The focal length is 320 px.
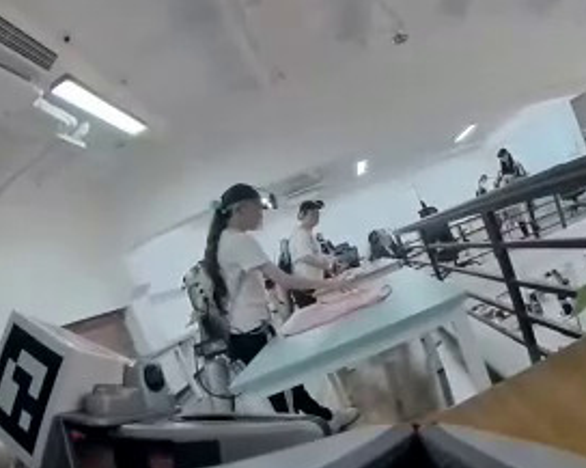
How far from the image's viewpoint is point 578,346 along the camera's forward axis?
1.096 feet

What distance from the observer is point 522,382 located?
33.9cm

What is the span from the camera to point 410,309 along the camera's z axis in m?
0.945

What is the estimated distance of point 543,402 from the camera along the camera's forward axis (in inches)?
10.99

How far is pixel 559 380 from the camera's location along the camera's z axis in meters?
0.296

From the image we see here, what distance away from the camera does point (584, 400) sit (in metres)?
0.238

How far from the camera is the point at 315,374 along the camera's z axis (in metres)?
0.959

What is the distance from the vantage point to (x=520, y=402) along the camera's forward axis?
1.011 ft
